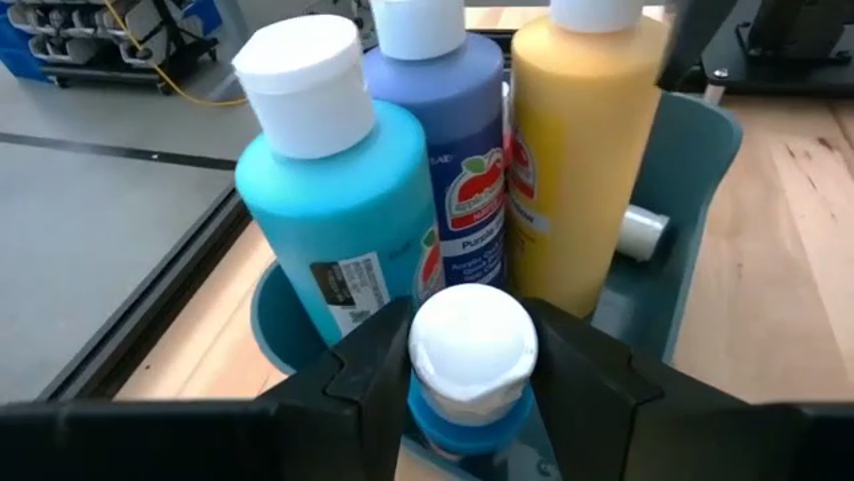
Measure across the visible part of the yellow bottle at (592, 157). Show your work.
Physical span ≈ 4.7 cm
Edges: (511, 155), (640, 159)
Apparent span = sqrt((640 - 511)^2 + (159 - 155)^2) = 129 px
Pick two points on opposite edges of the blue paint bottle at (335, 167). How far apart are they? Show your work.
Physical span ≈ 4.7 cm
Edges: (253, 214), (417, 122)
Apparent span = sqrt((417 - 253)^2 + (214 - 122)^2) = 188 px
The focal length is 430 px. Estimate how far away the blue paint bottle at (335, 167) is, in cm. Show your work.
Distance = focal length * physical span / apparent span = 430 * 4.7 / 188 = 10.8 cm
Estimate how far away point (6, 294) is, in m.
1.484
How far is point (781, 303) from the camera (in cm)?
21.7
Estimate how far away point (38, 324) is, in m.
1.381
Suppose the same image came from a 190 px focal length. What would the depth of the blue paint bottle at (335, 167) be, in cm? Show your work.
Distance = focal length * physical span / apparent span = 190 * 4.7 / 188 = 4.8 cm
